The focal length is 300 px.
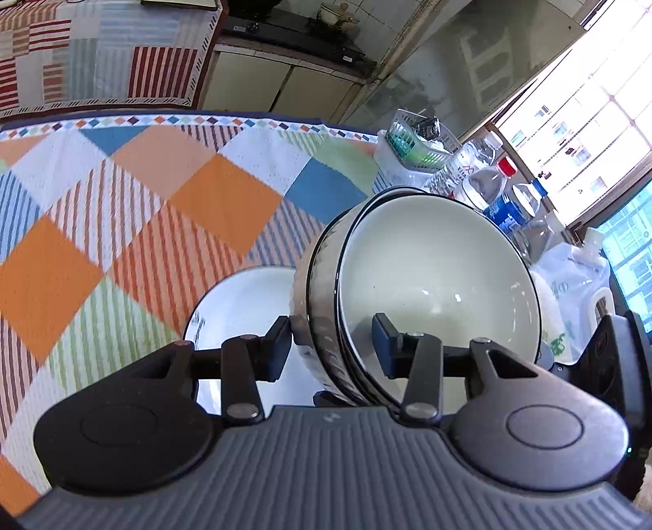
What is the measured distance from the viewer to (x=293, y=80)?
1185 mm

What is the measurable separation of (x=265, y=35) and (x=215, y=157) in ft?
3.048

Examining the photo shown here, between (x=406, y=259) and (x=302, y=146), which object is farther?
(x=302, y=146)

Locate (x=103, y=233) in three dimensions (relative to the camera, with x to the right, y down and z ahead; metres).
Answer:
(-0.258, -0.022, 0.276)

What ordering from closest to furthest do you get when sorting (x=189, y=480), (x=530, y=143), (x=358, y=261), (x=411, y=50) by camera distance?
(x=189, y=480), (x=358, y=261), (x=530, y=143), (x=411, y=50)

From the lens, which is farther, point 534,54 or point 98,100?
point 98,100

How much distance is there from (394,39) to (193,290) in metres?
1.237

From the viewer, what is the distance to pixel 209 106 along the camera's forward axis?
1123mm

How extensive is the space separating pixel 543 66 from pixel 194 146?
93.5 centimetres

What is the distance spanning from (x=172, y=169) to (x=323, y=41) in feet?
3.637

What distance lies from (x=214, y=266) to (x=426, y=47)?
3.461ft

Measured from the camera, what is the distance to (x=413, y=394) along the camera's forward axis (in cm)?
6.9

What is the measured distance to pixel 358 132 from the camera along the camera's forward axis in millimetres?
640

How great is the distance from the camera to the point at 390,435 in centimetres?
5.3

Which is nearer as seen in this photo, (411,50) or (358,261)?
(358,261)

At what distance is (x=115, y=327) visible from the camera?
9.42 inches

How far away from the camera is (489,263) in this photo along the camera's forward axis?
0.533ft

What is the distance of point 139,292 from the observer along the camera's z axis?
269 mm

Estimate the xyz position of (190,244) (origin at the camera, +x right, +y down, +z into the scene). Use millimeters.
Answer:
(-162, -10, 327)

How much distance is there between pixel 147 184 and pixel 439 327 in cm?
36.7

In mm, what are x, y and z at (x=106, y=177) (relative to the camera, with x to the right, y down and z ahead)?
(-290, -97, 308)

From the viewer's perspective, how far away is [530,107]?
78.0 centimetres

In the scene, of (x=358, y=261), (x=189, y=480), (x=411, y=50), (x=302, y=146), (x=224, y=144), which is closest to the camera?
(x=189, y=480)
